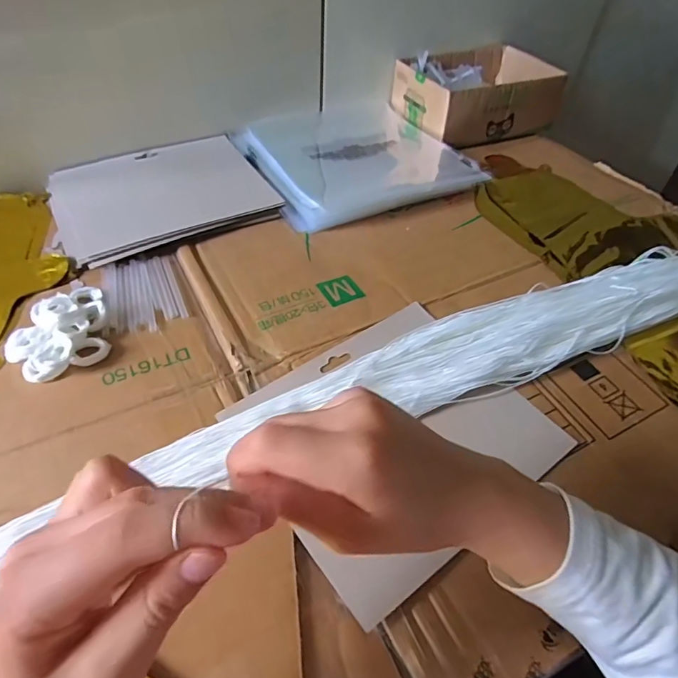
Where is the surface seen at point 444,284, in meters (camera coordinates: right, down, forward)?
(0.094, -0.048, 0.433)

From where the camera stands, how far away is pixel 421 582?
27.3 cm

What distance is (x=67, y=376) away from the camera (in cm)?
35.2

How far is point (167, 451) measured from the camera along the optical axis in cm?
29.4

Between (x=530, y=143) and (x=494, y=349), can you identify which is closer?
(x=494, y=349)

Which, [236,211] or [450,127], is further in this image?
[450,127]

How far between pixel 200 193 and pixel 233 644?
0.412 meters

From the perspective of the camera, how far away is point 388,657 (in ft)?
0.827

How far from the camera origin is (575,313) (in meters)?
0.385

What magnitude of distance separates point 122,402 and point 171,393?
0.033 metres

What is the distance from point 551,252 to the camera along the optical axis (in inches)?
18.55

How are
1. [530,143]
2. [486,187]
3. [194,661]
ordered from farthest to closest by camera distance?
1. [530,143]
2. [486,187]
3. [194,661]

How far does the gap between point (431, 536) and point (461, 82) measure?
2.008 ft

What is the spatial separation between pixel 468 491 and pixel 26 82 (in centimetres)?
80.0

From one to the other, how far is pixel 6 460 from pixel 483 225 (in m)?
0.455

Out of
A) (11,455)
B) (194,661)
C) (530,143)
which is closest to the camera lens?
(194,661)

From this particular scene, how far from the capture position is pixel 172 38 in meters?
0.675

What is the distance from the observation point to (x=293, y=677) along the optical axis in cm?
23.8

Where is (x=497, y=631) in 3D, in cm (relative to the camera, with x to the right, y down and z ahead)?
(8.6, 15.9, 26.2)

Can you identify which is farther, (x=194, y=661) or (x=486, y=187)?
(x=486, y=187)

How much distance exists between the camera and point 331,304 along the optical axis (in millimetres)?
413

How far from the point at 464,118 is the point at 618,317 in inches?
12.78

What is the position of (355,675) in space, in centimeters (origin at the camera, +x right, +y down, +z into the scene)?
(0.8, 17.2, 24.5)
